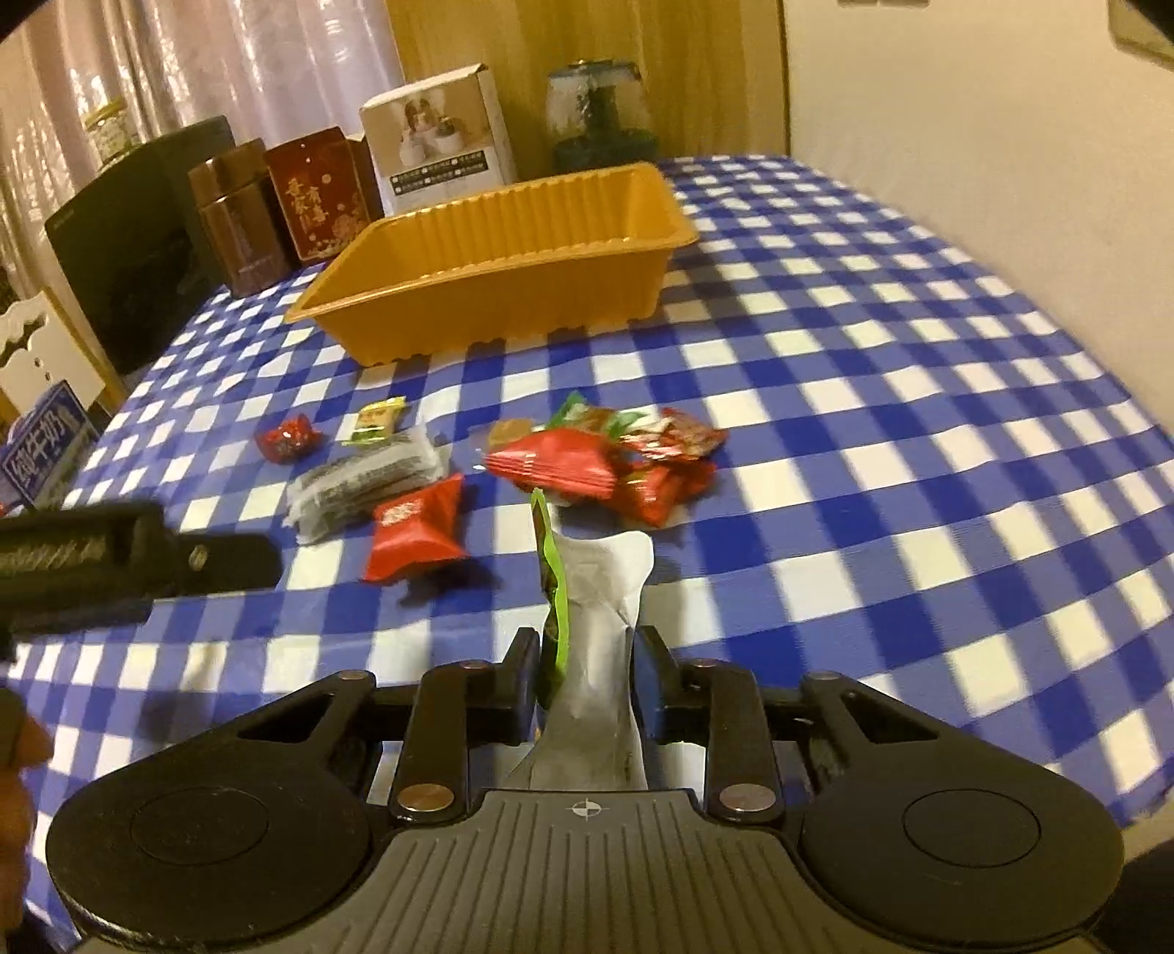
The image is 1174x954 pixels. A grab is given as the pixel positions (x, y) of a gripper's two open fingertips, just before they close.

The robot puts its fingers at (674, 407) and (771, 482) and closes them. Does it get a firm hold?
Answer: No

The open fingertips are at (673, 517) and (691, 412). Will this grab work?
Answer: No

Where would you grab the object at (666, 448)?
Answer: [[599, 552], [674, 411]]

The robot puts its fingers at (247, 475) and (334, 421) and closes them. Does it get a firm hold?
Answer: Yes

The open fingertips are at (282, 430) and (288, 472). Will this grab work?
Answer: Yes

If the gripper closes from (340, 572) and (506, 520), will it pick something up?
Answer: No

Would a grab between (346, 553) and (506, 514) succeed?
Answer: No

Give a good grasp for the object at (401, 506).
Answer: [[415, 482], [437, 622]]

